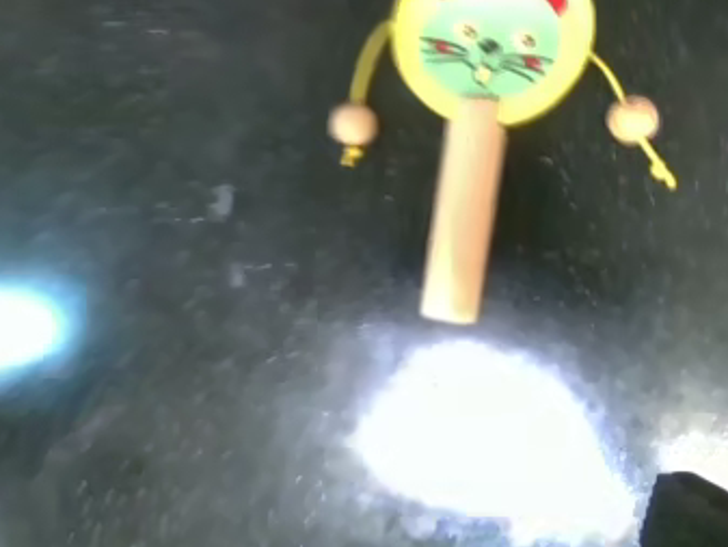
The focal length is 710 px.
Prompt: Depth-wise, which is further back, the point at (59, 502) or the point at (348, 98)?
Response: The point at (59, 502)

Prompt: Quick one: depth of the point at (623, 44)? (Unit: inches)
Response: 7.6 inches

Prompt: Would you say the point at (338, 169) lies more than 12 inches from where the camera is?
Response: No

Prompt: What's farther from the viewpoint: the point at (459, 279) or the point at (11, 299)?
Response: The point at (11, 299)

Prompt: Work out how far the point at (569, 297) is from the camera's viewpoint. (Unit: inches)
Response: 8.1 inches

